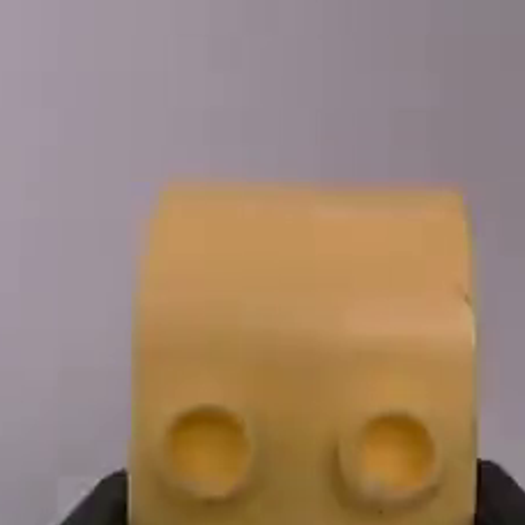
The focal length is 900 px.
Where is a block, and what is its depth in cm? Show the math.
Pixel: (302, 399)
Edges: (132, 439), (475, 449)
Size in pixels = √((475 − 132)² + (449 − 439)²) = 343 px
Actual size ≈ 3.2 cm
Depth = focal length × actual size ÷ size in pixels = 900 × 3.2 ÷ 343 = 8.4 cm
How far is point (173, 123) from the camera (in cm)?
25.6
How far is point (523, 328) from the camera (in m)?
0.244
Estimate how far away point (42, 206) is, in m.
0.242
